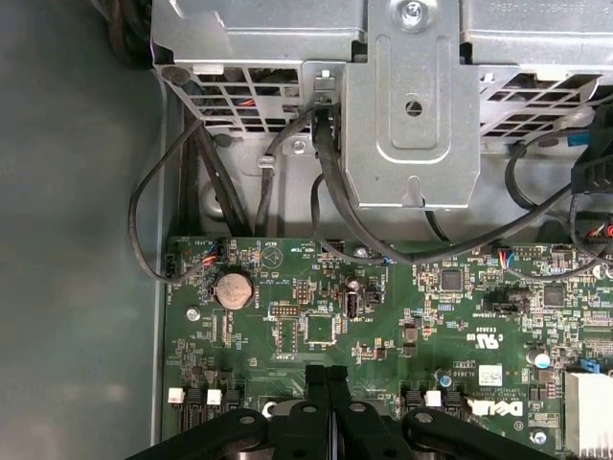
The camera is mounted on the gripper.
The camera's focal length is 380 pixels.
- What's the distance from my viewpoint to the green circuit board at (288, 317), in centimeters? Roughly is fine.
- It's roughly 22 cm from the lens.
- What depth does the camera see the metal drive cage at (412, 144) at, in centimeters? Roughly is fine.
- The depth is 14 cm.
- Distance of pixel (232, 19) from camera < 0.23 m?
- Yes
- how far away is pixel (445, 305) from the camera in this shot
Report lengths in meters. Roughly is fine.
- 0.21 m.
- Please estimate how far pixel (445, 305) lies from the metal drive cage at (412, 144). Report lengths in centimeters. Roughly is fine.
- roughly 11 cm
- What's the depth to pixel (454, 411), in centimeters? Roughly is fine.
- Pixel (454, 411) sits about 20 cm away.
